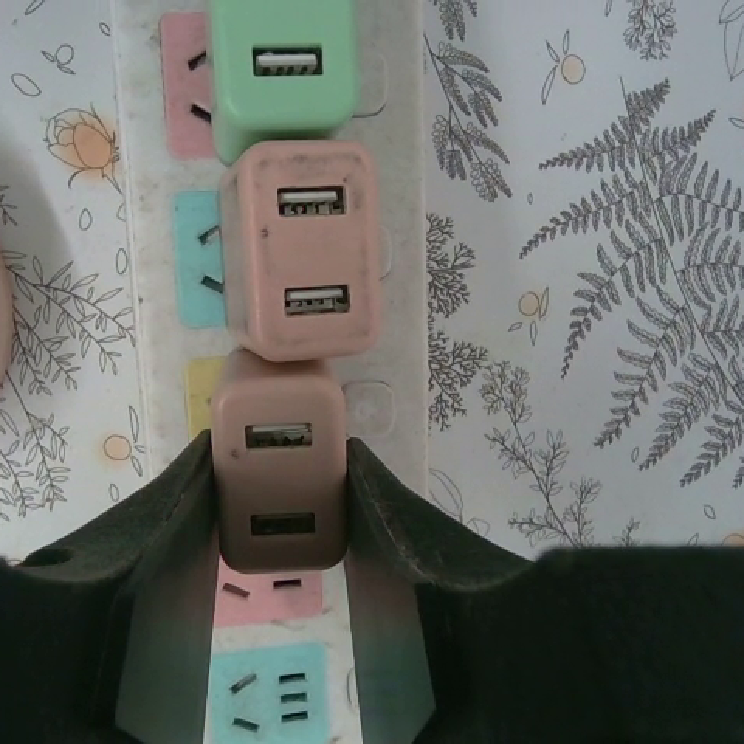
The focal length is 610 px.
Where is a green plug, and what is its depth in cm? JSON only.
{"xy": [284, 64], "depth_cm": 10.8}
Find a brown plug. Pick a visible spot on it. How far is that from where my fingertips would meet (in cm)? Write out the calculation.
Where the fingertips would meet: pixel (282, 448), depth ~ 14.9 cm
Brown plug: pixel (282, 493), depth ~ 11.8 cm
Forward = object depth - fingertip depth = 11.8 - 14.9 = -3.1 cm
Right of the fingertips ~ 0.0 cm
Down from the fingertips ~ 0.5 cm
Total distance = sqrt(forward**2 + right**2 + down**2) = sqrt((-3.1)**2 + 0.0**2 + 0.5**2) = 3.1 cm
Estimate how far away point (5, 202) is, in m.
0.175
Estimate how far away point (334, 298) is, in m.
0.113
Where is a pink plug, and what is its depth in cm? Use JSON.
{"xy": [303, 250], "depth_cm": 11.0}
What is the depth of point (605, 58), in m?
0.190
